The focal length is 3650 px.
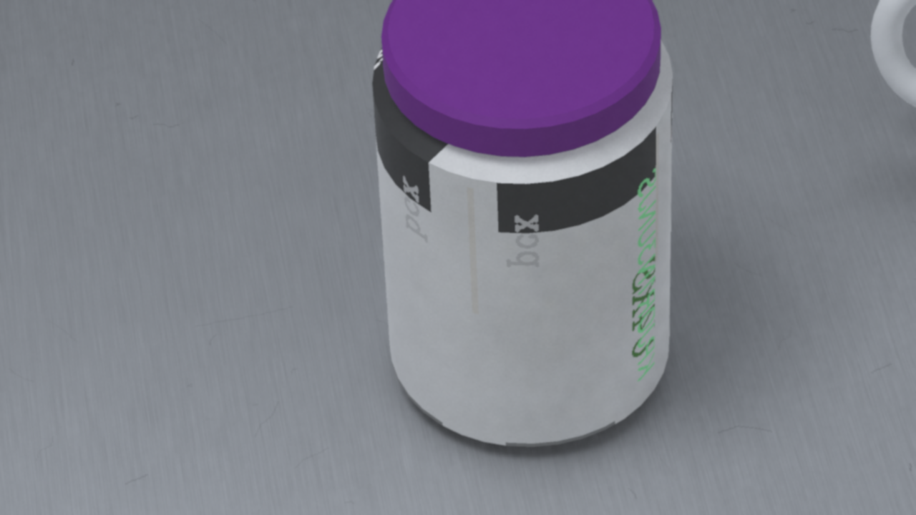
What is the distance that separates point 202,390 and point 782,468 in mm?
182

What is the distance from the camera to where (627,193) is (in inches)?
41.22

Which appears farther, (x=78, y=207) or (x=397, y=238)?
(x=78, y=207)

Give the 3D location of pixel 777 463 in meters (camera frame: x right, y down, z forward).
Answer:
(0.097, 0.063, 1.108)

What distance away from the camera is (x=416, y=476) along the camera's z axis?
110.9 cm

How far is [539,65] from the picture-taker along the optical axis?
1.03 metres

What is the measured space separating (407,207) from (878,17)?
19.1 cm

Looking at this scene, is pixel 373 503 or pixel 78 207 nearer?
pixel 373 503

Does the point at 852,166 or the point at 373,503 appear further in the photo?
the point at 852,166

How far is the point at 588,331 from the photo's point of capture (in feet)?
3.53

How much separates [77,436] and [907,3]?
0.29m

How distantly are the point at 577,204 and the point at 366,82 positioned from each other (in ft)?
0.69

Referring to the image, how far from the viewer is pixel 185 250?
46.45 inches

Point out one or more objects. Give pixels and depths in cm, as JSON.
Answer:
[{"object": "jar", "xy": [525, 211], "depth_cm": 103.6}]

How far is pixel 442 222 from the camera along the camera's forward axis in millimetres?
1049

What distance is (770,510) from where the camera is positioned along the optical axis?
1.09 metres

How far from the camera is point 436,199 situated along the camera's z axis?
3.425ft

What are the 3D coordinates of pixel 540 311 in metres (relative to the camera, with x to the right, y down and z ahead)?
(0.024, 0.016, 1.066)
